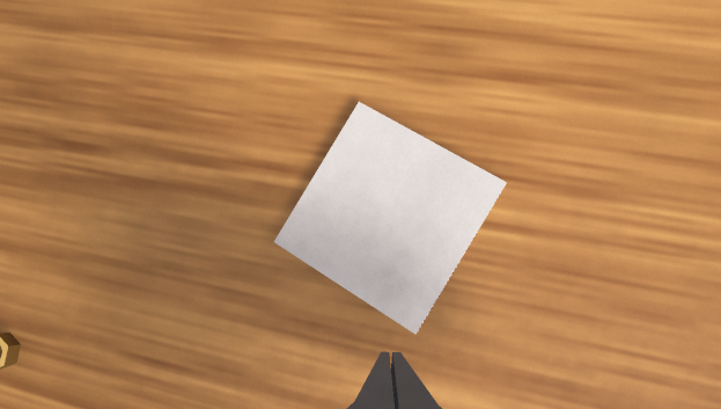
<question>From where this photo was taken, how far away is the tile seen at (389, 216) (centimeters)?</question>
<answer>It's 20.2 centimeters away.</answer>
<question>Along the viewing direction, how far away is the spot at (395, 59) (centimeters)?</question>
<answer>Approximately 21.5 centimeters.</answer>
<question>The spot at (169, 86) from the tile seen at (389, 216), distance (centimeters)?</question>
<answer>I'd say 10.6 centimeters.</answer>
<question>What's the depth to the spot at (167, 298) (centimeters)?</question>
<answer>21.9 centimeters from the camera.</answer>
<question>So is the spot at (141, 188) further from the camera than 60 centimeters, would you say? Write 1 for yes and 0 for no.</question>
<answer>0</answer>
